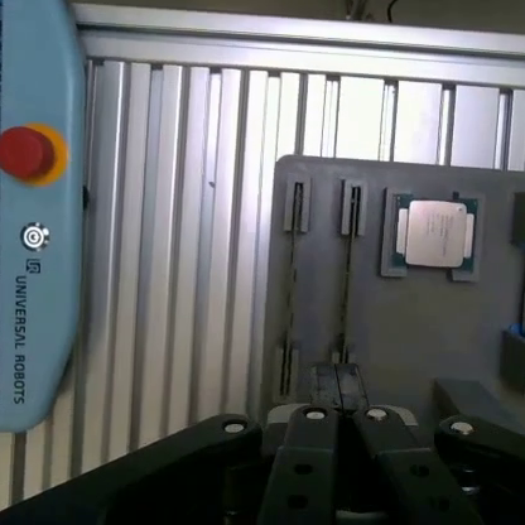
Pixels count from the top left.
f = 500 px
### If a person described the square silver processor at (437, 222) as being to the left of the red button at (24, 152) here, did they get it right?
no

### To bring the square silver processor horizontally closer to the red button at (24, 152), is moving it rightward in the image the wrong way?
yes

